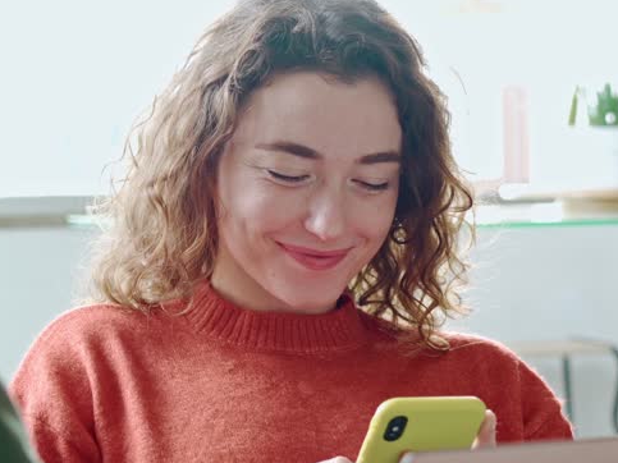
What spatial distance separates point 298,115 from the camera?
1.32 meters

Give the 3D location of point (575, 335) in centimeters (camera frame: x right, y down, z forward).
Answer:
(70, 28, 351)

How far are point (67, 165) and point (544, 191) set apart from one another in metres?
1.39

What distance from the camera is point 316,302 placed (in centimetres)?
135

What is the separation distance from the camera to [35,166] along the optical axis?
3.36 meters

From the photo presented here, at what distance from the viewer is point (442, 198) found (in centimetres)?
144

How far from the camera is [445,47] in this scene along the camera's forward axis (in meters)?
3.53

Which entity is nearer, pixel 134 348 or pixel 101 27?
pixel 134 348

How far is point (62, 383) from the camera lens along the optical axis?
1.30 m

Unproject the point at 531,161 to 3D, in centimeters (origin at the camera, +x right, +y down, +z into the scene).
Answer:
(59, -18, 351)

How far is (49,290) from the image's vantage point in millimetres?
3180

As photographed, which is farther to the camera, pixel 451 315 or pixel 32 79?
pixel 32 79

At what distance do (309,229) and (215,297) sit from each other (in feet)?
0.45

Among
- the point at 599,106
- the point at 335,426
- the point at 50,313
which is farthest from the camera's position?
the point at 50,313

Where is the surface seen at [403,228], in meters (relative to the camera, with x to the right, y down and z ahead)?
(0.10, 0.00, 1.47)

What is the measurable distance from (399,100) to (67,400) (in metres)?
0.45

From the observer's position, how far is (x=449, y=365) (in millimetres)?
1377

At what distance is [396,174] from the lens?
53.8 inches

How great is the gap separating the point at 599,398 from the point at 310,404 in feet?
7.69

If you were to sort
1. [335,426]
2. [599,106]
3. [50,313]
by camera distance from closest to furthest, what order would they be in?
1. [335,426]
2. [599,106]
3. [50,313]

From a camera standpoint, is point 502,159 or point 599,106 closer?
point 599,106

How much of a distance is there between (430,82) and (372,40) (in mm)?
89

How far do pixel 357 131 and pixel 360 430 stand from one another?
0.30 meters
